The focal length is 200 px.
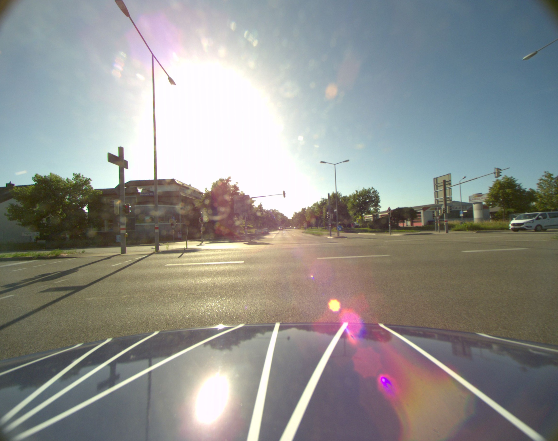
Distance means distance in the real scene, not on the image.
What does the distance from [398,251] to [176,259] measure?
11028 millimetres

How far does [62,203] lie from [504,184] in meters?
68.6

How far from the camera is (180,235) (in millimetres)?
31648

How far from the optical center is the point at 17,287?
5959 mm

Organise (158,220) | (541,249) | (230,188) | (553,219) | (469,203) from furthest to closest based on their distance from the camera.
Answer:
1. (469,203)
2. (230,188)
3. (158,220)
4. (553,219)
5. (541,249)

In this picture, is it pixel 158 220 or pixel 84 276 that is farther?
pixel 158 220

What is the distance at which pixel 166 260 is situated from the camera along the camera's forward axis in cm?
950

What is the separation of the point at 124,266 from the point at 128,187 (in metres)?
45.3

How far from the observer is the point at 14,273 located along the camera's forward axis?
7773 millimetres

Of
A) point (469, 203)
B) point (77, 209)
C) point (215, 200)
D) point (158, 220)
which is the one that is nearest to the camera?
point (77, 209)

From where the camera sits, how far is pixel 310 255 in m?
9.73

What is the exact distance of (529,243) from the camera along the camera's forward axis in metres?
10.9

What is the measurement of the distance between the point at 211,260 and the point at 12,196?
44.6 metres

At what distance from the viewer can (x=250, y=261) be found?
8.70 meters

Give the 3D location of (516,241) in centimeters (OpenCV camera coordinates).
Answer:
(1447, 127, 1230)

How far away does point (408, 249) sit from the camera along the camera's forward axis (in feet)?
35.3

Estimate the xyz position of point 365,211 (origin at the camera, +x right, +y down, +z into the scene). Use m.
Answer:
(23.00, -2.31, 53.50)

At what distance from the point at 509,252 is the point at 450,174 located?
18.3 meters

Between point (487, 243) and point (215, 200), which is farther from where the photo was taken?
point (215, 200)

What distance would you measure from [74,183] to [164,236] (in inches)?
577

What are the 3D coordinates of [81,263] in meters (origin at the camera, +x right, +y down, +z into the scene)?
(-9.25, 2.02, 9.36)

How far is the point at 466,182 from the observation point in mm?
21010

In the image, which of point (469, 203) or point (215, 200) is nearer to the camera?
point (215, 200)
